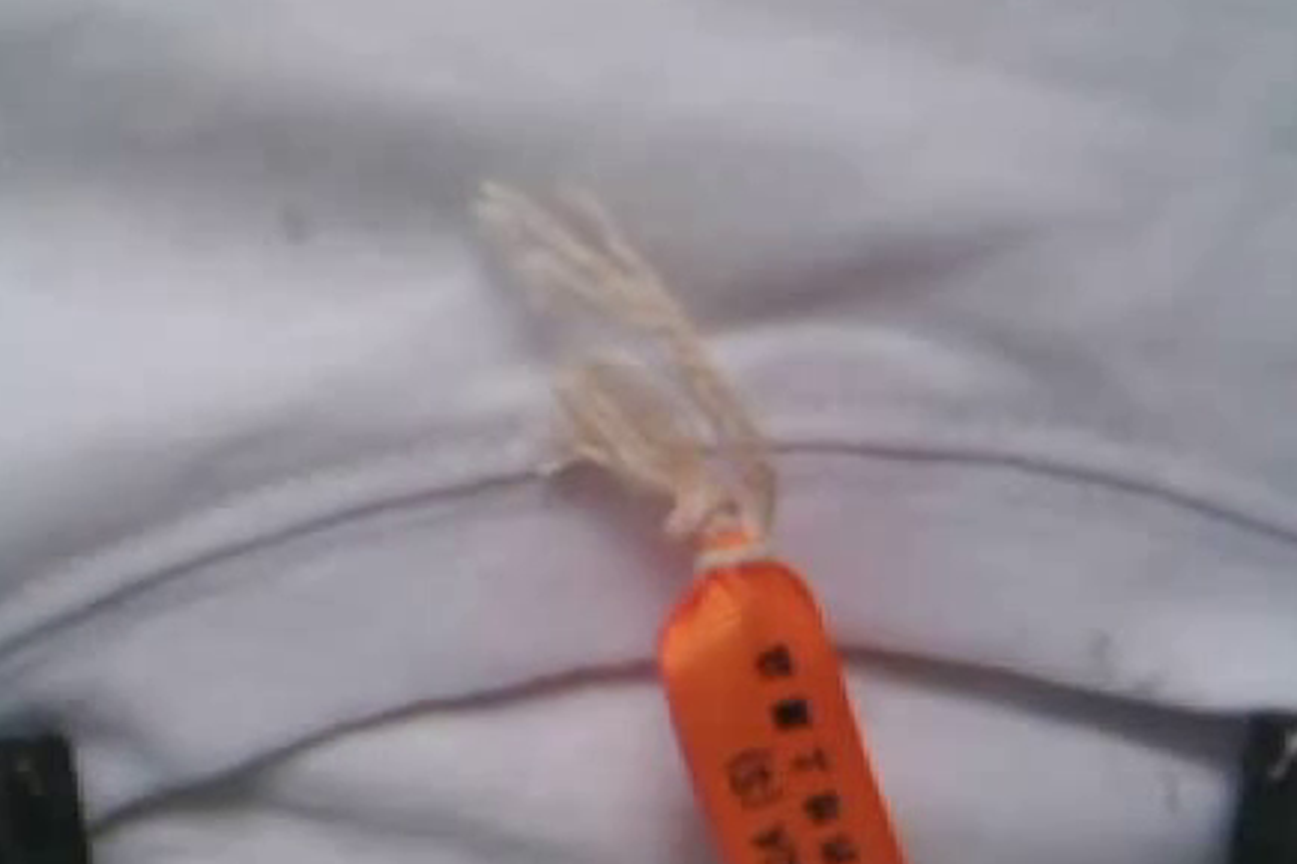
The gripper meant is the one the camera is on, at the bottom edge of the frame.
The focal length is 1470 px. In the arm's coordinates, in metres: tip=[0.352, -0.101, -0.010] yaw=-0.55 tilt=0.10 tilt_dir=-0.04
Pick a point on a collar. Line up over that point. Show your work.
Collar: at (434, 599)
Spot straight below the gripper: (653, 795)
Error right in the picture ≈ -0.018 m
Error up in the picture ≈ 0.018 m
Picture right, in the arm's axes = (cos(yaw), sin(yaw)) = (cos(-0.55), sin(-0.55)) = (0.853, -0.523)
Picture up, in the arm's axes = (-sin(yaw), cos(yaw)) = (0.523, 0.853)
Move = error right × picture right + error up × picture up = -0.018 × (0.853, -0.523) + 0.018 × (0.523, 0.853) = (-0.006, 0.025) m
Target = tip + move = (0.352, -0.101) + (-0.006, 0.025) = (0.346, -0.076) m
Distance to move = √((-0.006)² + 0.025²) = 0.026 m
Lined up already (within 0.02 m)? 0.026 ≥ 0.02, so no
